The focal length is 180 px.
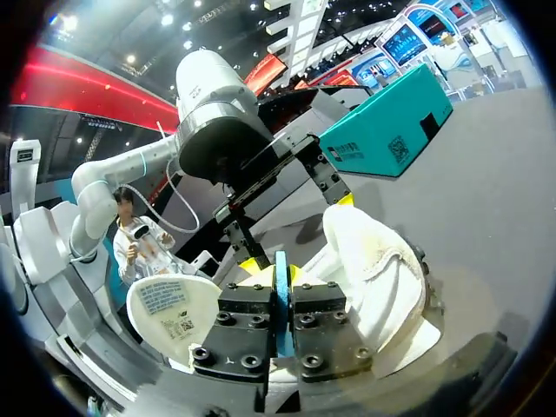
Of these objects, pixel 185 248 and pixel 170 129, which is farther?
pixel 170 129

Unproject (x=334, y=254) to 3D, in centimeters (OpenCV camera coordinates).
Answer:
(3.7, 3.7, 12.0)

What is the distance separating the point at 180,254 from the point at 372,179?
2.98 meters

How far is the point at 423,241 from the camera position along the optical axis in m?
0.15

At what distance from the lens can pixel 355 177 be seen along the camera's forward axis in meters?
0.47

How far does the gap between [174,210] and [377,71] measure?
7.71 m

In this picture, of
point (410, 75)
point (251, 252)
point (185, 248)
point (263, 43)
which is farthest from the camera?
point (263, 43)

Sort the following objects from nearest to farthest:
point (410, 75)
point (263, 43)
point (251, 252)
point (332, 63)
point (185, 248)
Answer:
1. point (251, 252)
2. point (410, 75)
3. point (185, 248)
4. point (263, 43)
5. point (332, 63)

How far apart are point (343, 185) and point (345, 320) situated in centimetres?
10.0

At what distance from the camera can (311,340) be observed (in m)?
0.05

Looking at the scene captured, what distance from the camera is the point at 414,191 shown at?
0.23 meters

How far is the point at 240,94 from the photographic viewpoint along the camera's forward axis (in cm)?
19.0

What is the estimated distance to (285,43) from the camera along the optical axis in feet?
16.08

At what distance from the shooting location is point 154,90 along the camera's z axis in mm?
3785

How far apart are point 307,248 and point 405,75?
1.691 feet

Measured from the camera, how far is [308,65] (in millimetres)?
5731

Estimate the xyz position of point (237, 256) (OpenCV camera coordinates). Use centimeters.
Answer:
(-4.3, 5.7, 17.8)

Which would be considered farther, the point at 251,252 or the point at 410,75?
the point at 410,75

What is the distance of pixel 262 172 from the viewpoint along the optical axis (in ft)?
0.57

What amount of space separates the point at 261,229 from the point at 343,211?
2.231 feet

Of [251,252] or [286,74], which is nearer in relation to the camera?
[251,252]

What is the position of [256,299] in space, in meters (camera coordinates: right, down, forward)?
(-0.011, 0.045, 0.075)

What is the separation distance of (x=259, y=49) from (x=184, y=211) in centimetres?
595.7
